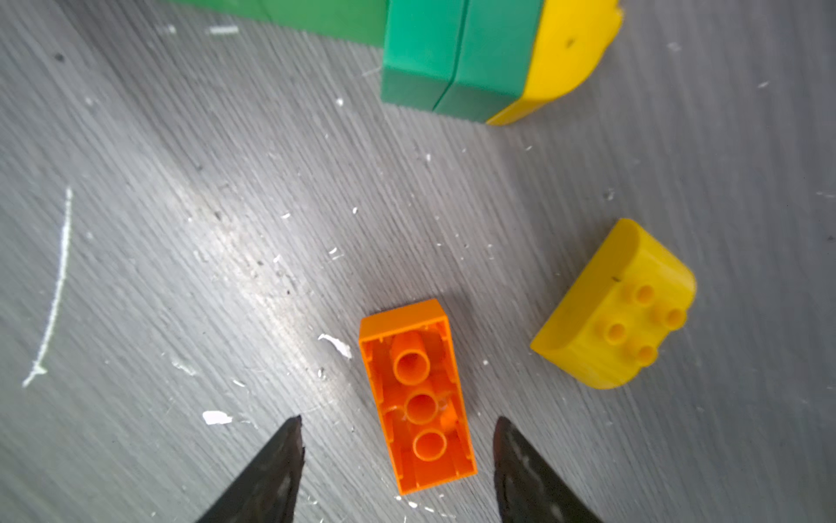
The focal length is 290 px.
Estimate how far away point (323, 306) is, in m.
0.116
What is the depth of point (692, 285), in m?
0.107
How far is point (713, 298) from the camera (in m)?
0.130
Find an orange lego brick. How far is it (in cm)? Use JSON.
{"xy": [405, 336], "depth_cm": 10.5}
